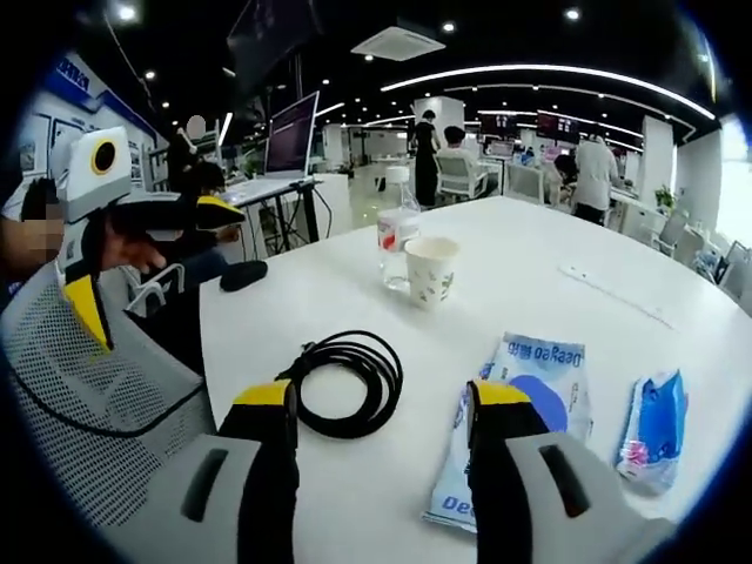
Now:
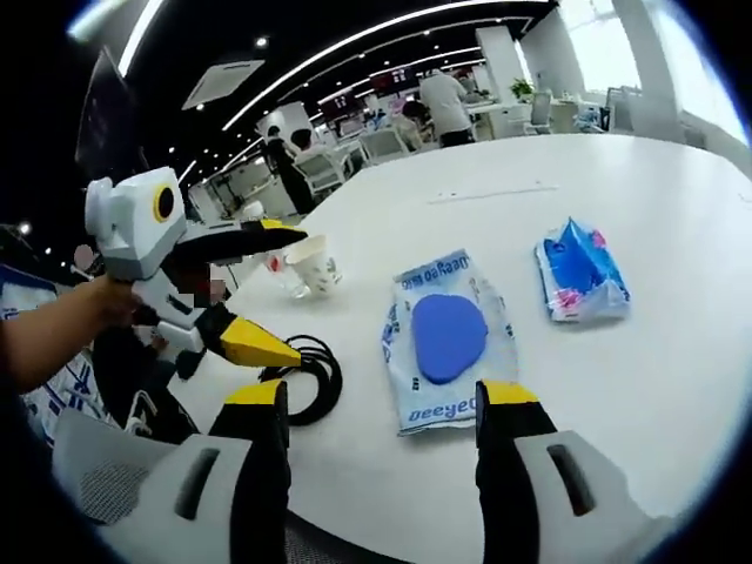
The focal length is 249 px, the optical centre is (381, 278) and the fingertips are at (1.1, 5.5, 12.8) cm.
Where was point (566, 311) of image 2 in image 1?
[630, 467]
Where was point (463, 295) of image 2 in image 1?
[560, 396]
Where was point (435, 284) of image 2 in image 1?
[540, 367]
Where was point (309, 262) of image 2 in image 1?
[428, 263]
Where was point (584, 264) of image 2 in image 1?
[666, 428]
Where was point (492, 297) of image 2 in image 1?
[585, 417]
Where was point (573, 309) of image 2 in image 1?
[636, 468]
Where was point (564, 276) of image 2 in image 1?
[645, 428]
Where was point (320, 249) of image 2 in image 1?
[446, 257]
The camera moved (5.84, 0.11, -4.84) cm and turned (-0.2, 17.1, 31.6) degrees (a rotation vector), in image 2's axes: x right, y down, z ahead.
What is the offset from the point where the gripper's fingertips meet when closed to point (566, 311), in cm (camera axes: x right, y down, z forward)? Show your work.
Same point in image 1: (630, 467)
Lens distortion: too large to triangulate
Depth by eye ≈ 19.0 cm
Right of the camera ≈ 17.9 cm
Down from the camera ≈ 3.3 cm
From the fingertips = (right, down, depth) - fingertips = (17.9, 3.3, 19.0) - (1.1, 5.5, 12.8) = (16.8, -2.2, 6.2) cm
Would closing now pinch that exact spot? no
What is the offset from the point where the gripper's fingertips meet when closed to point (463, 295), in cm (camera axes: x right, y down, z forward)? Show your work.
Same point in image 1: (560, 396)
Lens distortion: too large to triangulate
Depth by eye ≈ 27.3 cm
Right of the camera ≈ 9.4 cm
Down from the camera ≈ 2.0 cm
From the fingertips = (right, down, depth) - fingertips = (9.4, 2.0, 27.3) - (1.1, 5.5, 12.8) = (8.3, -3.5, 14.5) cm
Would closing now pinch that exact spot? no
